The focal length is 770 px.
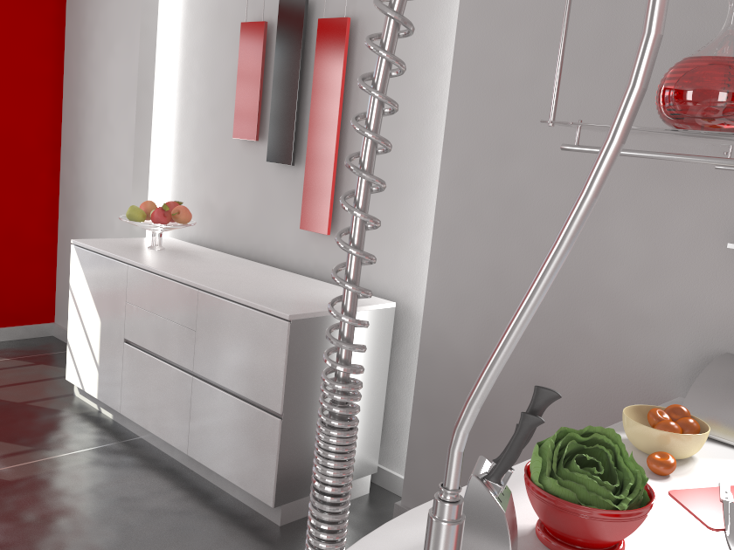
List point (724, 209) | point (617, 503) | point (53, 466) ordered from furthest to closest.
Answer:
point (53, 466) → point (724, 209) → point (617, 503)

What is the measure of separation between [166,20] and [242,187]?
1.25 m

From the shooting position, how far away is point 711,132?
122 cm

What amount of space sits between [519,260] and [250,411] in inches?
48.7

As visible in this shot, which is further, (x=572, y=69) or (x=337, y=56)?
(x=337, y=56)

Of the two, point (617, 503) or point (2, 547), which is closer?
point (617, 503)

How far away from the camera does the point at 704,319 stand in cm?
233

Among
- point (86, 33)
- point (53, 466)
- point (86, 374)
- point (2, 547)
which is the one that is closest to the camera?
point (2, 547)

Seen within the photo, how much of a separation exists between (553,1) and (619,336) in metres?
1.15

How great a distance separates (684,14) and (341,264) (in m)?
2.11

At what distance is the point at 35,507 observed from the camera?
3072mm

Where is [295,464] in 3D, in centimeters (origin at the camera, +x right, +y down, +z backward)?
(-29, 76, -312)

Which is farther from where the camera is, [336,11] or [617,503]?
[336,11]

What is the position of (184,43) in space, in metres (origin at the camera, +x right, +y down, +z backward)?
(-1.06, -1.35, -4.51)

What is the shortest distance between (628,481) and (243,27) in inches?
131

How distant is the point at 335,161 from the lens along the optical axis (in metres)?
3.62

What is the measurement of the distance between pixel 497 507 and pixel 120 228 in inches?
156

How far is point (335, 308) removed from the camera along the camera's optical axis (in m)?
3.13

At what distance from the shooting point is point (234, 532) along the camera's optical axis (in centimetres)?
304

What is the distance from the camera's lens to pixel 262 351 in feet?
10.0

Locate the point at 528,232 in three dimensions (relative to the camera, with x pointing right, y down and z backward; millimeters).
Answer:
(570, -150, -2738)

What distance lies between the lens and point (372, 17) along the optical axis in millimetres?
3478

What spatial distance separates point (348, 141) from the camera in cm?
363
